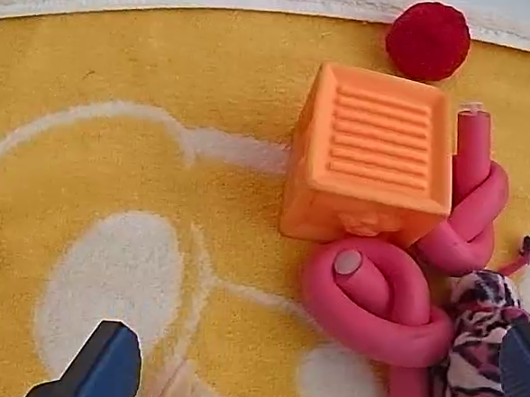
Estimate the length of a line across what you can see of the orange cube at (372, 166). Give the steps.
True span ≈ 6.3 cm
Edge pixels: (361, 236), (387, 74)
Apparent span = √((387 − 361)² + (236 − 74)²) = 164 px
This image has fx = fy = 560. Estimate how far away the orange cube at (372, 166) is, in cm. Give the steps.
Distance = focal length × true span ÷ apparent span = 560 × 6.3 ÷ 164 = 21.5 cm
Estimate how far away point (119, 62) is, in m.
0.243
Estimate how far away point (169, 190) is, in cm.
22.6
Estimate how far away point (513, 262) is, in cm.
24.6
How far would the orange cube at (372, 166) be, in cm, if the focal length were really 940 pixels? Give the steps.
Distance = focal length × true span ÷ apparent span = 940 × 6.3 ÷ 164 = 36.1 cm
